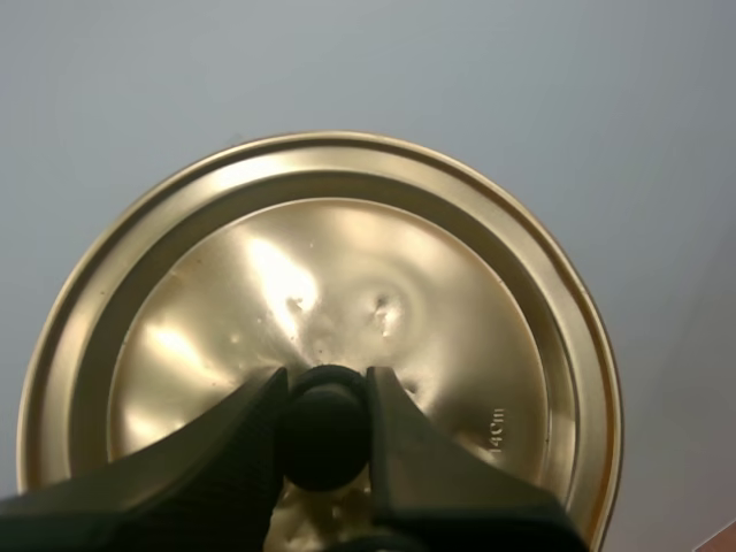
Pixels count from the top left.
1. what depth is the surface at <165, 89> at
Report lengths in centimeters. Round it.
30 centimeters
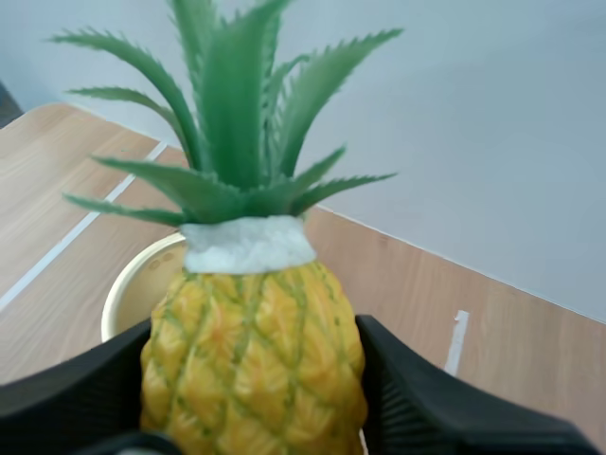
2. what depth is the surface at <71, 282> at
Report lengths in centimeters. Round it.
41 centimeters
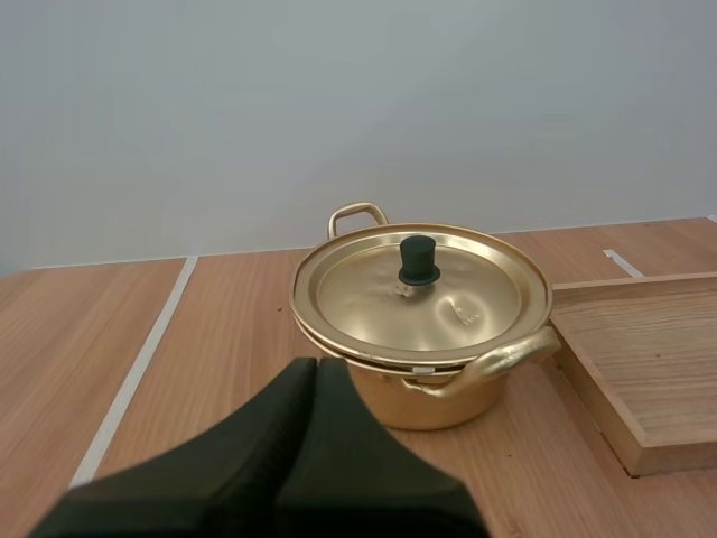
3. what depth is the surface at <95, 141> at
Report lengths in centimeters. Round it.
42 centimeters
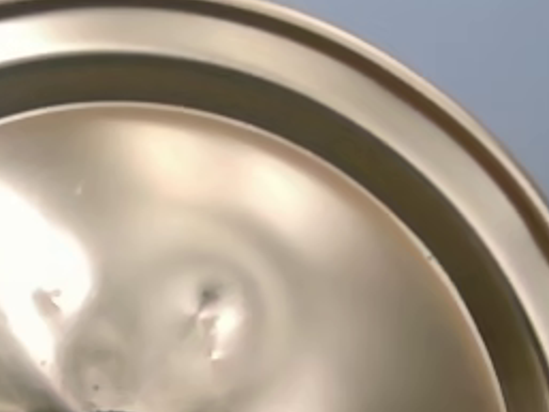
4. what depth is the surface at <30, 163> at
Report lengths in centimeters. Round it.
14 centimeters
